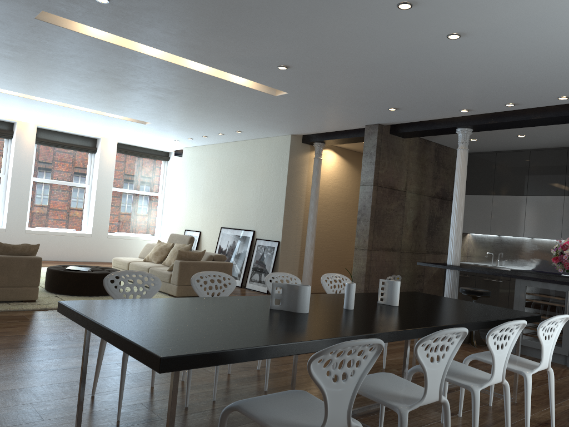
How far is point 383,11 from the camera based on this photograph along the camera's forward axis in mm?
3851

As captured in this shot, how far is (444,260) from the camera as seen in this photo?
29.8 ft

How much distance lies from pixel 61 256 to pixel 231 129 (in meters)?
5.34

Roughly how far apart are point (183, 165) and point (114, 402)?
30.8ft

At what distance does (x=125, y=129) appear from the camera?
34.2ft

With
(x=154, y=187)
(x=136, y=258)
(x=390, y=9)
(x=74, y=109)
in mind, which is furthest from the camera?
(x=154, y=187)

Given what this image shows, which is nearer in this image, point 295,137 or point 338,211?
point 295,137

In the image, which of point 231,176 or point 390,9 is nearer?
point 390,9

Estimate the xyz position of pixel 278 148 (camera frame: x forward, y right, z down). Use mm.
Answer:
(9465, -112, -1243)

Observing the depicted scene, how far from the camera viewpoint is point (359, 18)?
4.02 metres

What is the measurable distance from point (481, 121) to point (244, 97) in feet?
10.7

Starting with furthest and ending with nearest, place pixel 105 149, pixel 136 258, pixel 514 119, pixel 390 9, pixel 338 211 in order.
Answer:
pixel 105 149, pixel 338 211, pixel 136 258, pixel 514 119, pixel 390 9

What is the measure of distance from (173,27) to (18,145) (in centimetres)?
776

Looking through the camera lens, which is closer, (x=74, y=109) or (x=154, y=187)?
(x=74, y=109)

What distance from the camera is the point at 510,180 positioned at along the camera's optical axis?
876 centimetres

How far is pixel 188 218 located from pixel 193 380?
818 centimetres

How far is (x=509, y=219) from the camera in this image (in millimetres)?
8703

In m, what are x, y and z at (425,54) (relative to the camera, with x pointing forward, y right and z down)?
(4.65, 1.33, -1.50)

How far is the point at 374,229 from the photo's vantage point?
771 centimetres

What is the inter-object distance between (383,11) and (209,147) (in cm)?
788

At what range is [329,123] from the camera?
26.1ft

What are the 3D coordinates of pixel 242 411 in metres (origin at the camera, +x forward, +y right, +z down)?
(2.12, -0.18, 0.85)

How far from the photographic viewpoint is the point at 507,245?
9.07 metres
